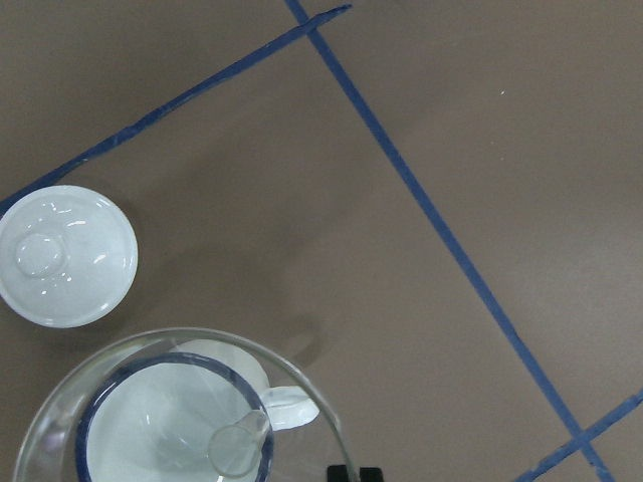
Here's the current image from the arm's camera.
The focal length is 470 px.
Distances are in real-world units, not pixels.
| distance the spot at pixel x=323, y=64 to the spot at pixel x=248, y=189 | 0.108 metres |
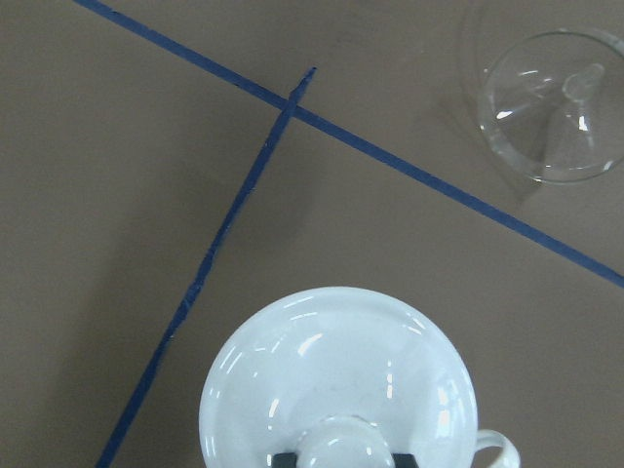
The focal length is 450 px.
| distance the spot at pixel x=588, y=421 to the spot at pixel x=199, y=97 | 0.389 metres |
